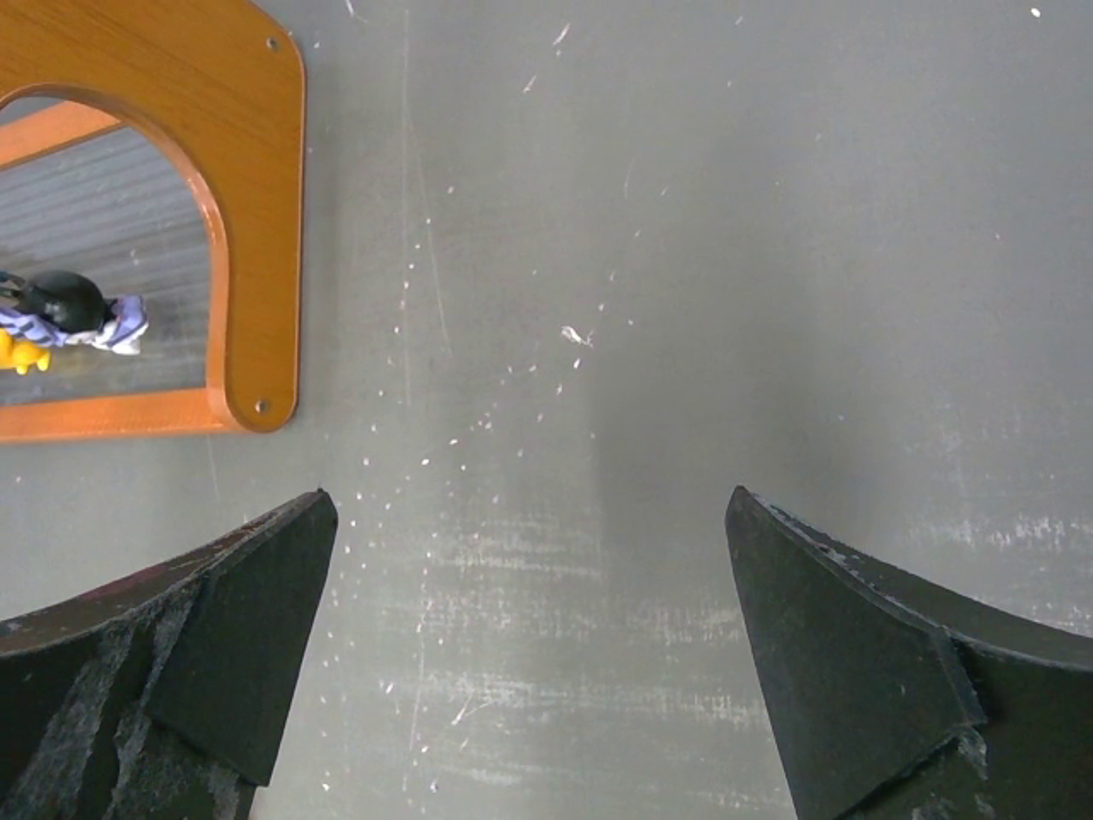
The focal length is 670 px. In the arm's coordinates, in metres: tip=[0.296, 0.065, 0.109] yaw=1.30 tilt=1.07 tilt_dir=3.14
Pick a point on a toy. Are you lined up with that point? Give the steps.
Toy: pixel (21, 354)
Spot straight below the gripper: (652, 507)
Gap right in the picture ≈ -0.333 m
Gap up in the picture ≈ 0.080 m
Picture right, in the arm's axes = (cos(yaw), sin(yaw)) = (cos(1.30), sin(1.30)) = (0.267, 0.964)
Picture up, in the arm's axes = (-sin(yaw), cos(yaw)) = (-0.964, 0.267)
Move = gap right × picture right + gap up × picture up = -0.333 × (0.267, 0.964) + 0.080 × (-0.964, 0.267) = (-0.166, -0.300) m
Target = tip + move = (0.296, 0.065) + (-0.166, -0.300) = (0.130, -0.235) m
Distance to move = √((-0.166)² + (-0.300)²) = 0.343 m
Lined up (within 0.02 m)? 0.343 ≥ 0.02, so no
